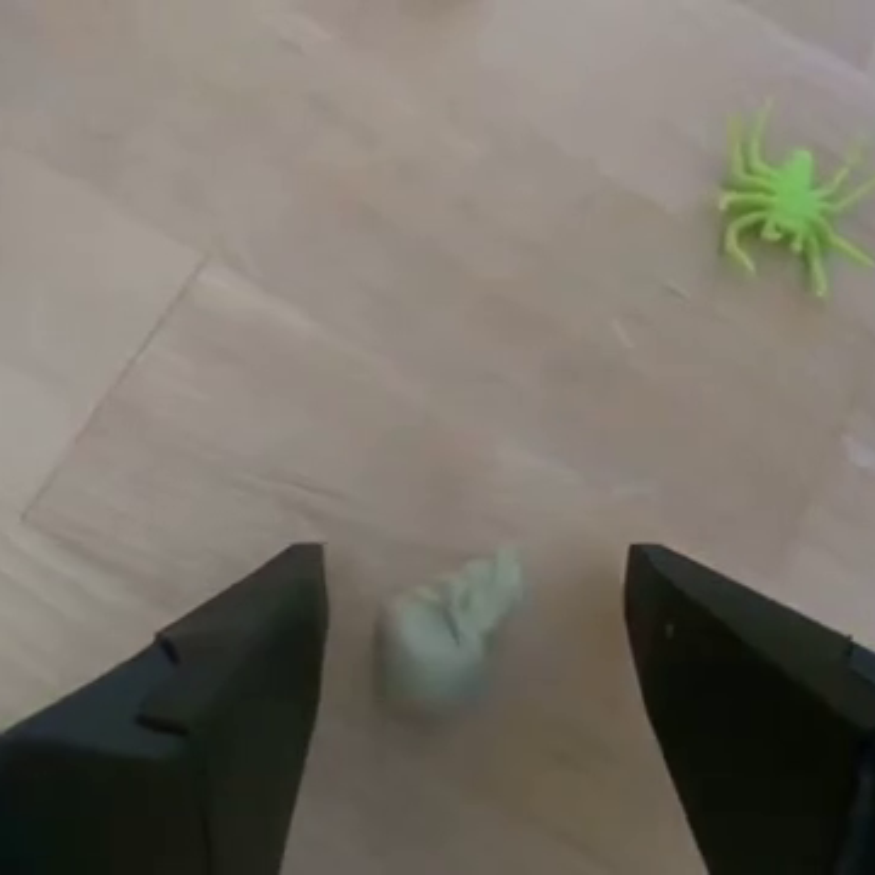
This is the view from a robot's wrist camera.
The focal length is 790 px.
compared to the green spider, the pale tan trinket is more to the left in this shot.
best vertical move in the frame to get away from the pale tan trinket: up
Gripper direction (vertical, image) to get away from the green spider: down.
